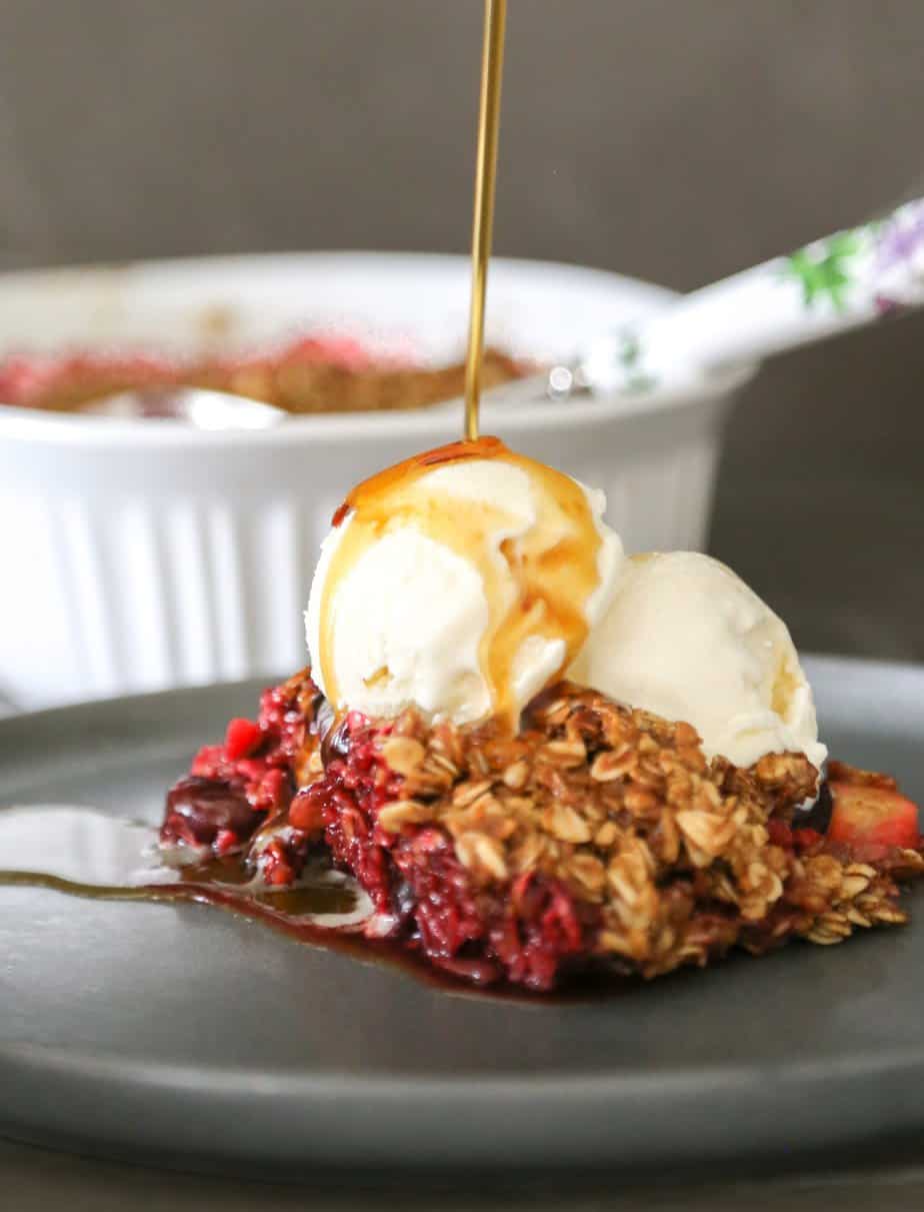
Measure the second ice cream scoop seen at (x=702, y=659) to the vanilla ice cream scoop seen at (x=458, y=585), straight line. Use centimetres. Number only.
4.4
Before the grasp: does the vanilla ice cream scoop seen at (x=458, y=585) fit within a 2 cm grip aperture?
No.
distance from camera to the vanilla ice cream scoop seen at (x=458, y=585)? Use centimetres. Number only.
42.8
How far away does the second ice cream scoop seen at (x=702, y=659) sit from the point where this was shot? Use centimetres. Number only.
43.5
